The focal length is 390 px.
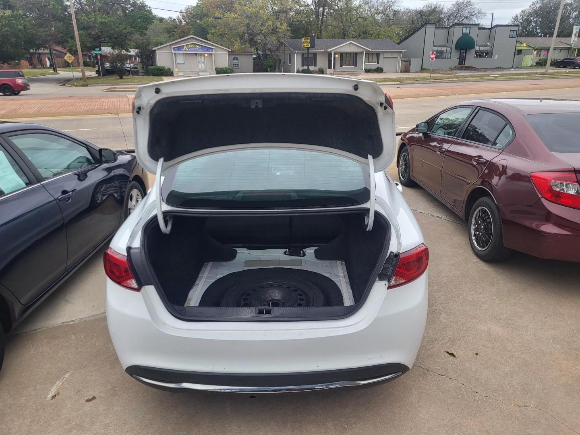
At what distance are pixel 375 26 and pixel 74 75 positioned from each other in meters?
43.1

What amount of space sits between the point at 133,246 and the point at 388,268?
136 centimetres

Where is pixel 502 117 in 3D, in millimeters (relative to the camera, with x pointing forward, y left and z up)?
(4234, -2283, 1069)

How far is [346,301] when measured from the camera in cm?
275

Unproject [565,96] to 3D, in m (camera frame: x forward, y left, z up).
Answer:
(19.19, -13.38, 5.90)

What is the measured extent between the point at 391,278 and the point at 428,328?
1.30m

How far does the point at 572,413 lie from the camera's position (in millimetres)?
2297

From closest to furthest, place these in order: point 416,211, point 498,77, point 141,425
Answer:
point 141,425, point 416,211, point 498,77

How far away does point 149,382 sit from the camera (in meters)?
2.04

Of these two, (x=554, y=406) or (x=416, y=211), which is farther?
(x=416, y=211)

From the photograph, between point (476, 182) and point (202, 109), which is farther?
point (476, 182)

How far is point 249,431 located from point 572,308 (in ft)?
9.42

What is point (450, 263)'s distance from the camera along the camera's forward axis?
407 cm

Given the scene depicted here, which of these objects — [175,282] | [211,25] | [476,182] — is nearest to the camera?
[175,282]

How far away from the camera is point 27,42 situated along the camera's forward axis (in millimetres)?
41438

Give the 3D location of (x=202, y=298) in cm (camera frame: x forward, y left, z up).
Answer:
(280, 62, -58)

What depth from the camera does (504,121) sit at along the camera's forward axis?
4180 millimetres

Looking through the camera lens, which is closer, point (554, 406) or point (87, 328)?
point (554, 406)

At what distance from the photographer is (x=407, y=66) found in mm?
52281

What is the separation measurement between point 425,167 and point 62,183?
177 inches

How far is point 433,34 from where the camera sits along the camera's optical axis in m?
51.3

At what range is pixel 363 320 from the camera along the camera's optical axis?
1.97 metres

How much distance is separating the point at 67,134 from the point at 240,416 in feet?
10.6
